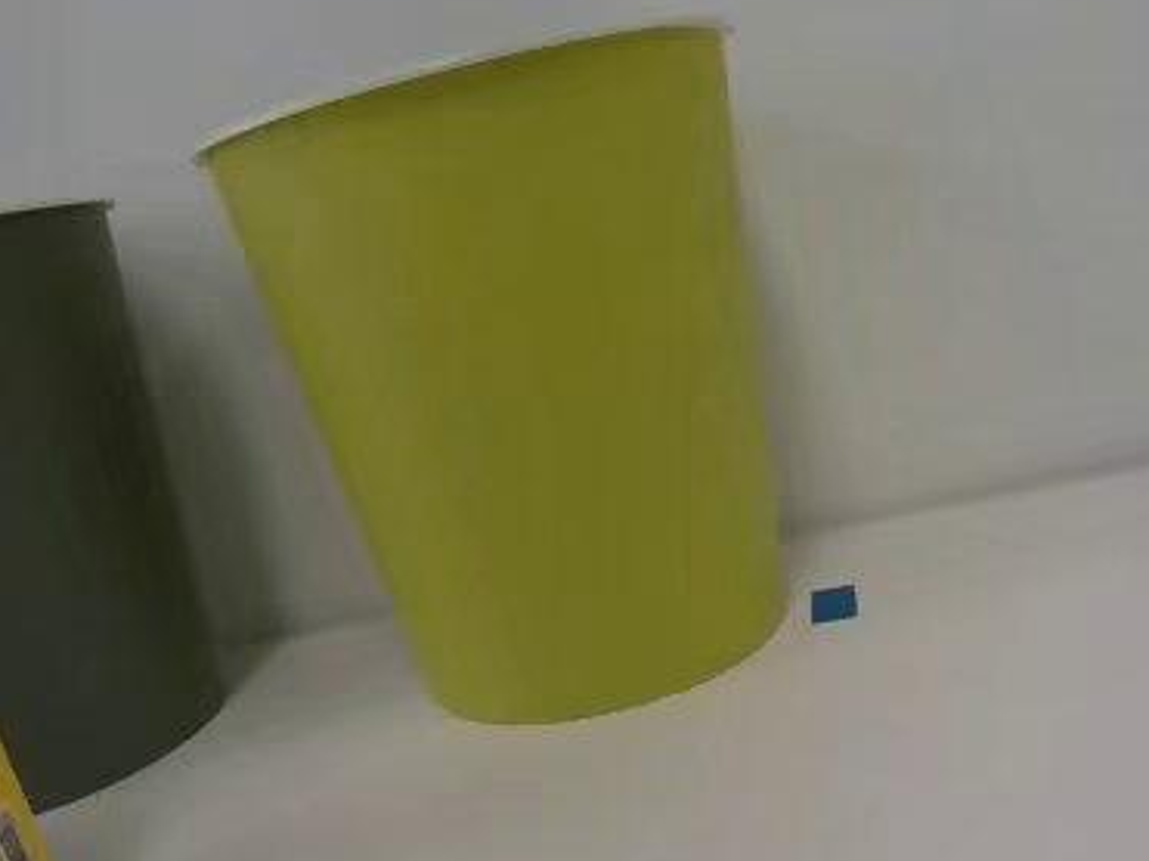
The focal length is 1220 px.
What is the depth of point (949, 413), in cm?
58.8
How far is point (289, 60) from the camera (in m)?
0.55
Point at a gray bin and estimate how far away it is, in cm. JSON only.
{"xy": [38, 487], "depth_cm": 47.2}
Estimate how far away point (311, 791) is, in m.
0.45
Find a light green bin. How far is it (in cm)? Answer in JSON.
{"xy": [537, 410], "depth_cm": 41.7}
